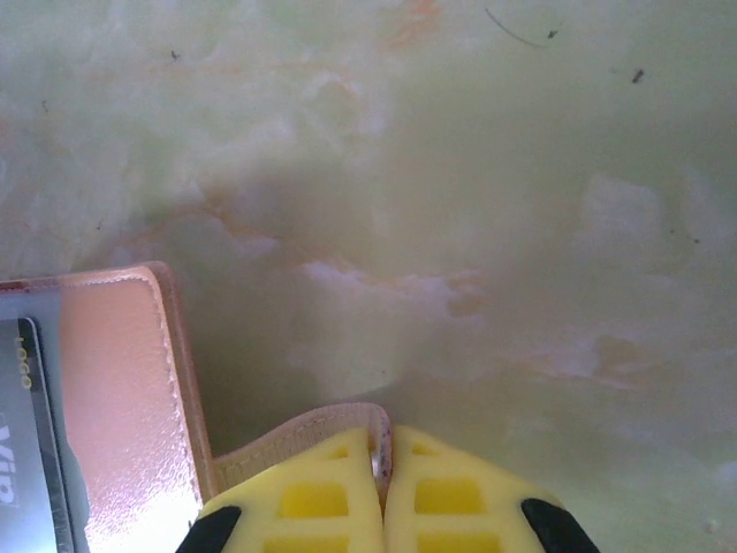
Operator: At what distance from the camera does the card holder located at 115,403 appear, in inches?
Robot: 4.8 in
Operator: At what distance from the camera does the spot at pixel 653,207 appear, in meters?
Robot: 0.078 m
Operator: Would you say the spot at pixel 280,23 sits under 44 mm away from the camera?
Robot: no
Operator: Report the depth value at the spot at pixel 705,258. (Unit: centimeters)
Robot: 7.5 cm
